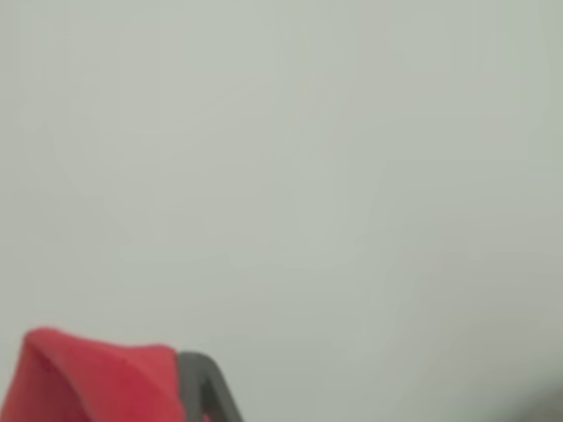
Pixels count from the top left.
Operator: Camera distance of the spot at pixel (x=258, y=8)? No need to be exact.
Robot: I'd say 41 cm.
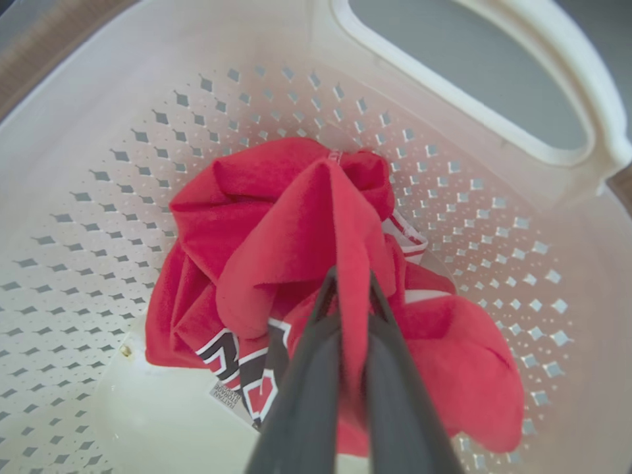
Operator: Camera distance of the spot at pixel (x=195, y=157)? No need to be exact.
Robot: I'd say 20 cm.
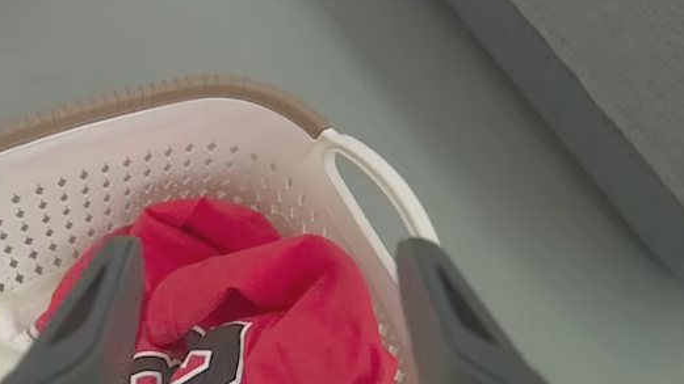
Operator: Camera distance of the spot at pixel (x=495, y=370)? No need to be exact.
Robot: I'd say 8 cm.
